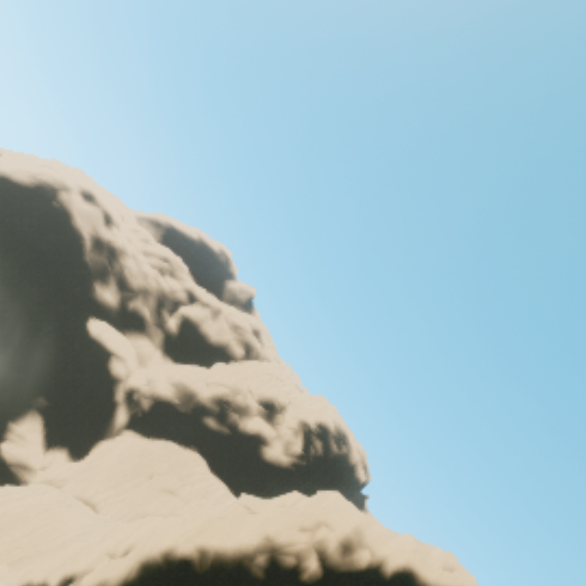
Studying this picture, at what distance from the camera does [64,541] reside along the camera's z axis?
51020mm

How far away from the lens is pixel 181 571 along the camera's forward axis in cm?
3265

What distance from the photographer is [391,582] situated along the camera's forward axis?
3322 cm

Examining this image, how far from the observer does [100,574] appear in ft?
113

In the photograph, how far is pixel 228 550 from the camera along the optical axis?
1315 inches

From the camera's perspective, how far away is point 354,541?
3385 centimetres

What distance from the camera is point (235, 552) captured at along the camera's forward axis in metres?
33.5

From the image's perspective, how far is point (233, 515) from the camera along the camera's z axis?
35.4m

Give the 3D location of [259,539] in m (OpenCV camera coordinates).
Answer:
(-1.31, 10.29, 34.08)

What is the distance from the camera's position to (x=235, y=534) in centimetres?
3400
